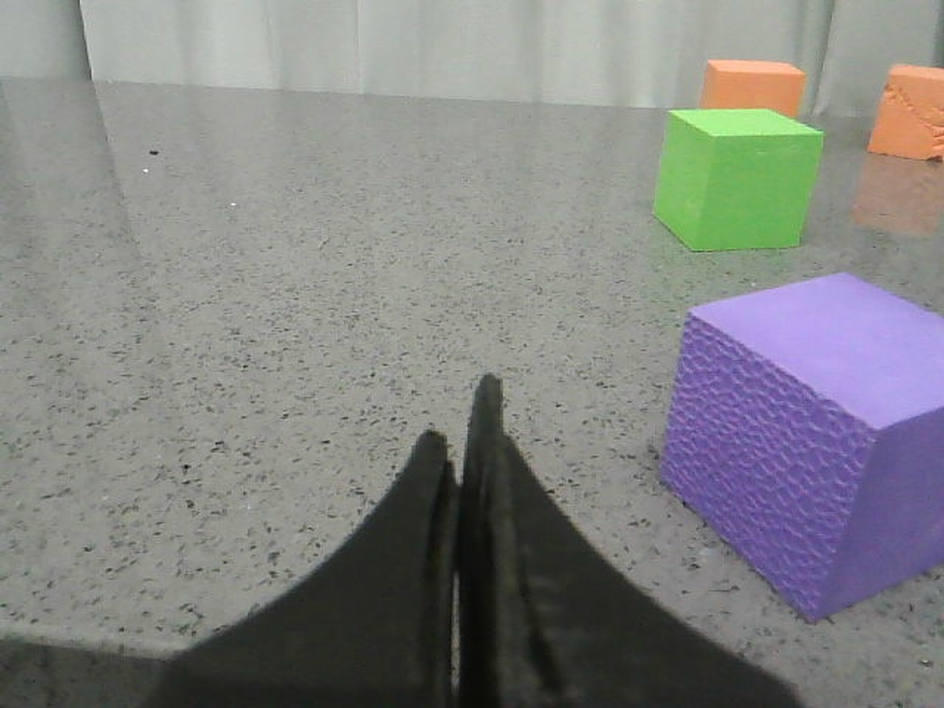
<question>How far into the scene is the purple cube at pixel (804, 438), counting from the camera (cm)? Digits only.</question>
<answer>16.9</answer>
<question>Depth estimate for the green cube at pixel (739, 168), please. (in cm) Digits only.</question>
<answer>36.9</answer>
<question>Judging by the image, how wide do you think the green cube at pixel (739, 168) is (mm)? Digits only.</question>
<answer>80</answer>
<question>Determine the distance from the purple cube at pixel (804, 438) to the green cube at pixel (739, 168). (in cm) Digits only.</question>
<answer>23.3</answer>
